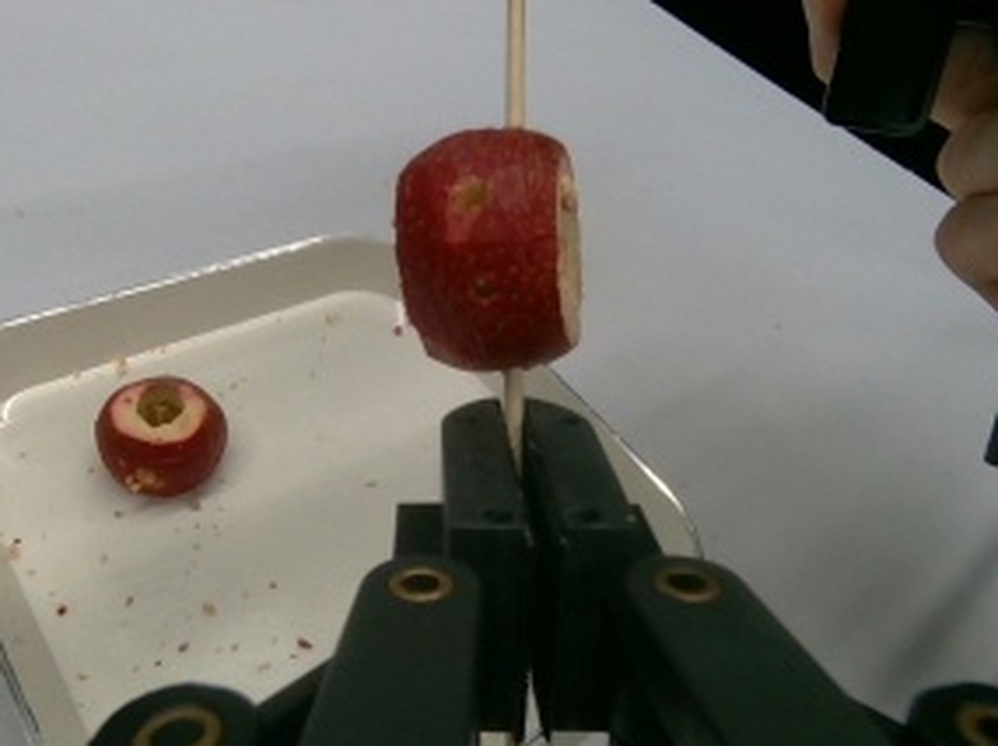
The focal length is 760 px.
Is the width of the red fruit chunk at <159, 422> shorter than 0.018 meters? Return a boolean.
false
If the red fruit chunk is your reference, is the white metal tray at <138, 593> up or down in this image?
down
